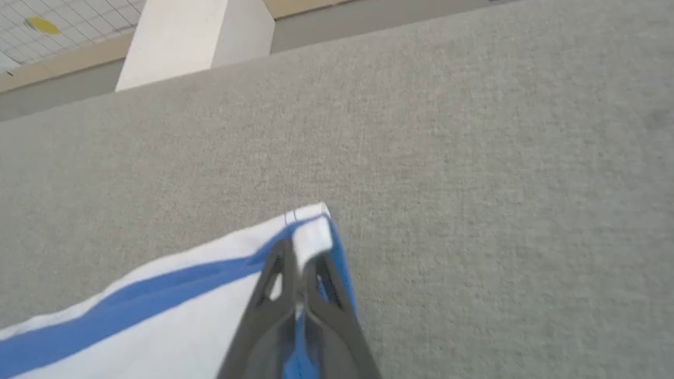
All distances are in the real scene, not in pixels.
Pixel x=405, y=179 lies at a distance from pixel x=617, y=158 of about 7.6cm.
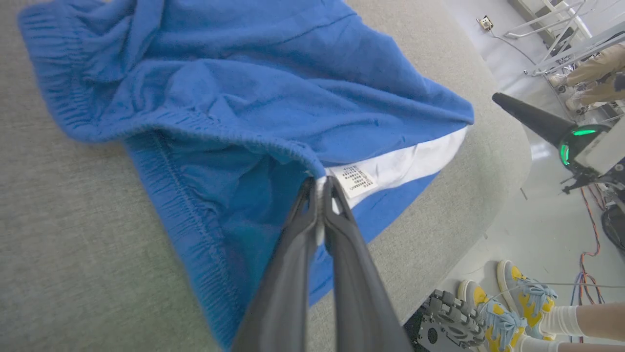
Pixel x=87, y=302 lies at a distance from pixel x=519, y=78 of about 240.2cm.
